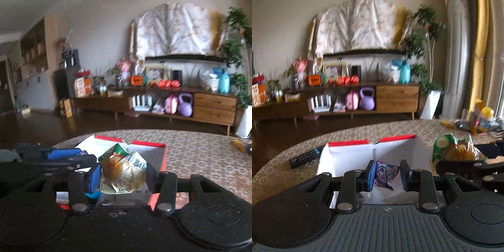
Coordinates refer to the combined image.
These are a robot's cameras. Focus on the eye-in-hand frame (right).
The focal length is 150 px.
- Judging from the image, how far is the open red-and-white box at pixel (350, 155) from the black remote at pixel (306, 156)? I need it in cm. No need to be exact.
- 18 cm.
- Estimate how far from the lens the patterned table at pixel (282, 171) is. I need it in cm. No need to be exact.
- 35 cm.
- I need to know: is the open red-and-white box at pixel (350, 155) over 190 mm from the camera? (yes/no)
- Yes.
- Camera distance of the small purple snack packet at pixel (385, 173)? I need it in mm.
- 135 mm.
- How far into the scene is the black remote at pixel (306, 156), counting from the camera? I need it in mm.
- 396 mm.
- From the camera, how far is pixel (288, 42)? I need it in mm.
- 1487 mm.
